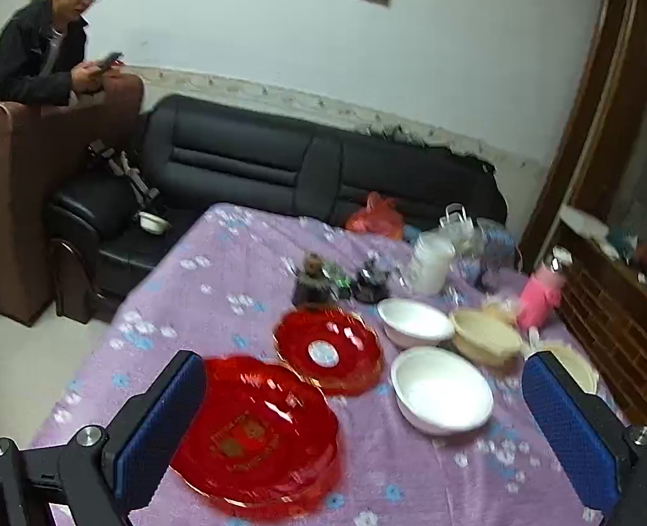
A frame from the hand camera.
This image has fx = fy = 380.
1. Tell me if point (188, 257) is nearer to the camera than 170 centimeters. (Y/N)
Y
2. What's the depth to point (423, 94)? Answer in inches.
69.3 inches, roughly.
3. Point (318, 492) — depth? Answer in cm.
Approximately 35.9 centimeters.
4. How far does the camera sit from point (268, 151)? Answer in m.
Somewhere near 1.655 meters.
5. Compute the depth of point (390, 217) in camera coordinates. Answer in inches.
I'd estimate 57.8 inches.
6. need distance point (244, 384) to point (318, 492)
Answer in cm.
approx 16.0 centimeters
